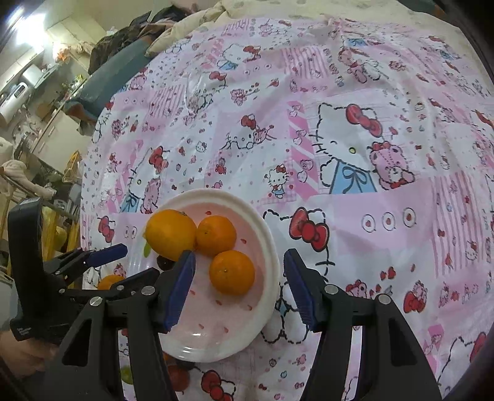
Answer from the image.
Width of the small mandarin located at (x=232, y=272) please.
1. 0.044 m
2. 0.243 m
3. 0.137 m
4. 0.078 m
1.
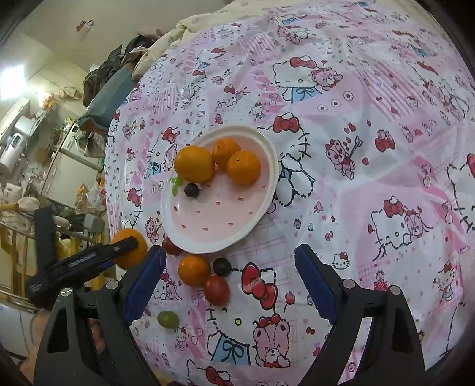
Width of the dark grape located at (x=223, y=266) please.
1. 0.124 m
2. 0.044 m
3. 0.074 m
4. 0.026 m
4.
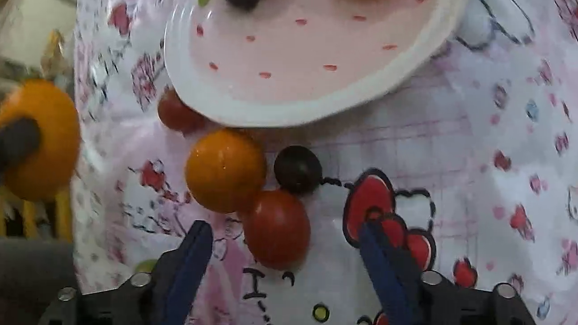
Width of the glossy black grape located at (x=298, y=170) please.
0.023 m
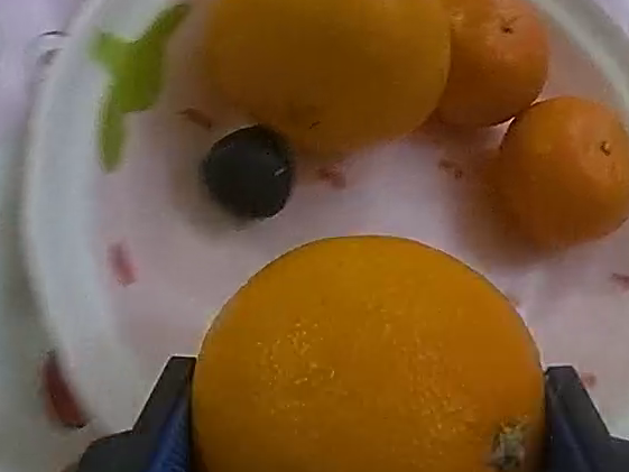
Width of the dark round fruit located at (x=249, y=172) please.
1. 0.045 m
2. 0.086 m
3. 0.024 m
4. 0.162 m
3.
